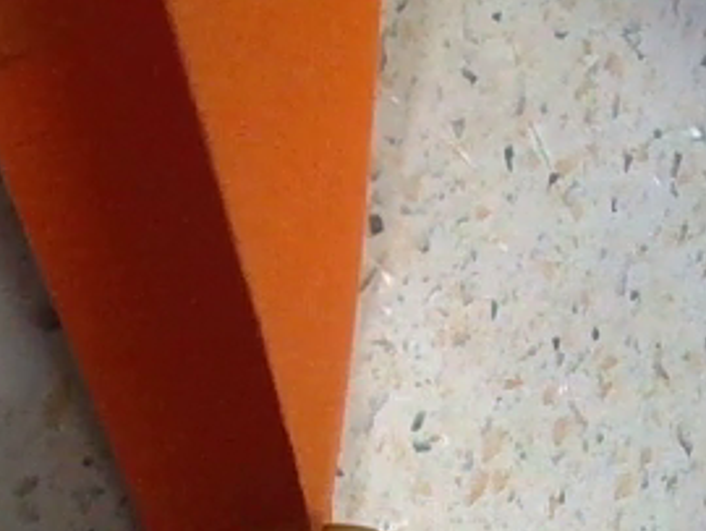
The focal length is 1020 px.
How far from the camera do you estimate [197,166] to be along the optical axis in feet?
0.250

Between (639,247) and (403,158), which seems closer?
(403,158)

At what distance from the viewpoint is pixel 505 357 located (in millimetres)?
118

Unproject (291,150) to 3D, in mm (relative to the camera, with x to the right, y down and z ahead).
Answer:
(-5, -9, 83)

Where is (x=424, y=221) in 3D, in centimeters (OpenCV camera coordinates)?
(0.7, -0.5, 10.6)

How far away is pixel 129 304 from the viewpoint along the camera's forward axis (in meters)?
0.077

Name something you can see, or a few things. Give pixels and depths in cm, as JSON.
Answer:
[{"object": "folded paper", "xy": [226, 56], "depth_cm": 7.5}]

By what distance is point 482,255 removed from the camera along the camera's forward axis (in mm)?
113

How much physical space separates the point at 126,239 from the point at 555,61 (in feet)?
0.207

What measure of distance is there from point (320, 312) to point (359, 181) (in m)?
0.012

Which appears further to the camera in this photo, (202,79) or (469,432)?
(469,432)

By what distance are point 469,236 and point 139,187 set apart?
0.046 metres

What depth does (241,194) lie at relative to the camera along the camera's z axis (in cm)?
7.9

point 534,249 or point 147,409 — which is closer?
point 147,409

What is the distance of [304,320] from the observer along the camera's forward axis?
0.287 feet

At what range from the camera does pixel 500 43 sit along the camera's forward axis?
0.365ft

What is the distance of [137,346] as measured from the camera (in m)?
0.079
